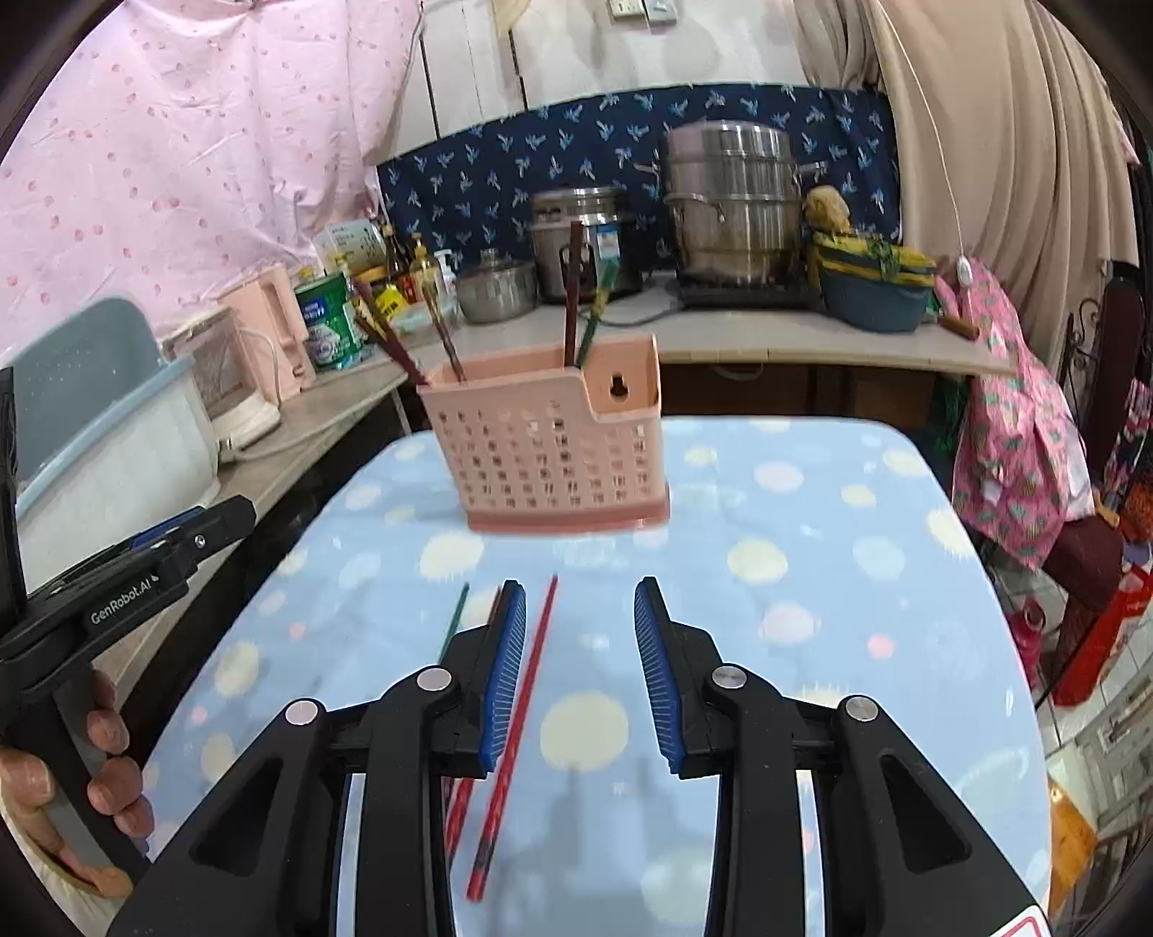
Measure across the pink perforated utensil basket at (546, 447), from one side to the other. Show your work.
True size ≈ 15.8 cm
Edge pixels: (534, 347), (558, 532)
Size in pixels = √((558 − 534)² + (532 − 347)²) = 187 px
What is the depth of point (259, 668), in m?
0.293
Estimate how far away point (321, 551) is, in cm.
41.5
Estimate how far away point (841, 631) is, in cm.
24.9
